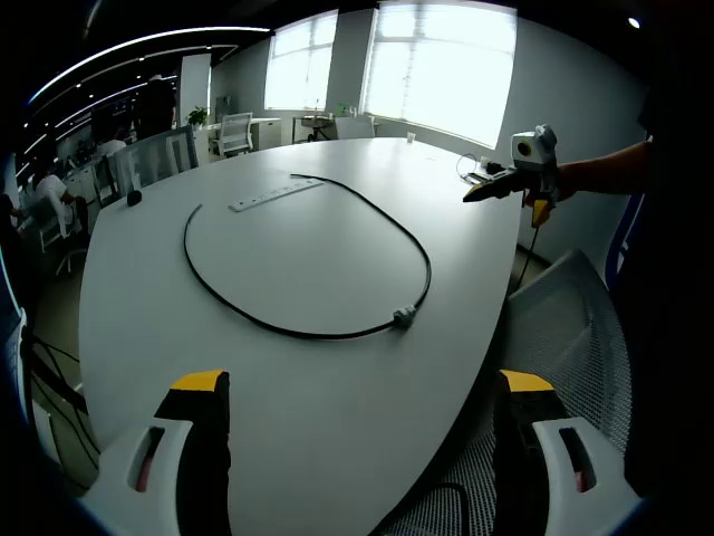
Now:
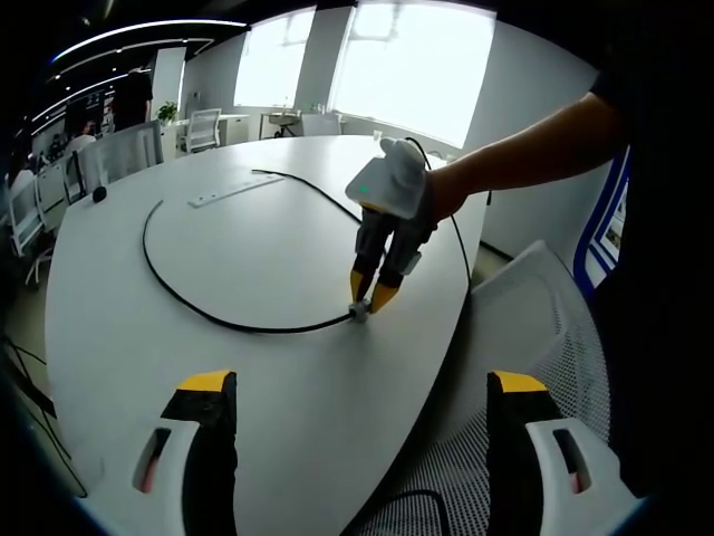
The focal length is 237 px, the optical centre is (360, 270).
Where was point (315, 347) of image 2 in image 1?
[360, 352]
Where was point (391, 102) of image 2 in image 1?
[422, 103]
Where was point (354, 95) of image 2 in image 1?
[385, 97]
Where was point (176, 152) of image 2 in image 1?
[210, 156]
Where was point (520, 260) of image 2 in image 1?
[556, 267]
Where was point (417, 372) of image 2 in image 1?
[456, 377]
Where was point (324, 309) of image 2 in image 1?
[370, 315]
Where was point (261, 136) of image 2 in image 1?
[294, 139]
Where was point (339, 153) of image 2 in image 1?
[376, 156]
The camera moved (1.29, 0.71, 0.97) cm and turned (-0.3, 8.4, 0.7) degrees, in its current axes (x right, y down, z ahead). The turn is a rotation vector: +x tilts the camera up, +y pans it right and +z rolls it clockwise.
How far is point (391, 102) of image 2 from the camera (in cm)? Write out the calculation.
Match in image 1: (422, 103)
Lens distortion: too large to triangulate
Depth by eye ≈ 213.9 cm
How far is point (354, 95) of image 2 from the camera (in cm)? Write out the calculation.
Match in image 1: (385, 97)
Lens distortion: too large to triangulate
Depth by eye ≈ 229.1 cm
